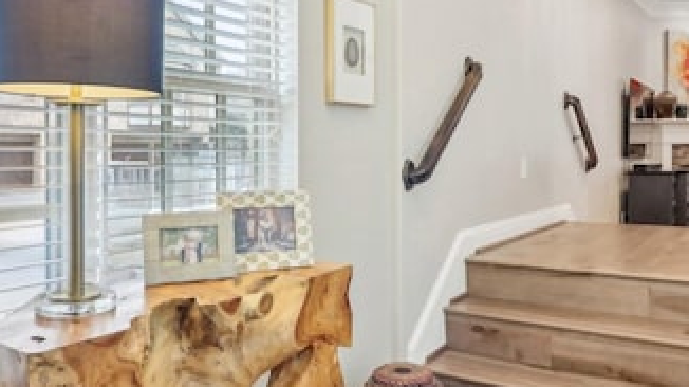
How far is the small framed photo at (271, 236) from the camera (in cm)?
167.3
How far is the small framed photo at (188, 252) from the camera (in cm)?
149.2
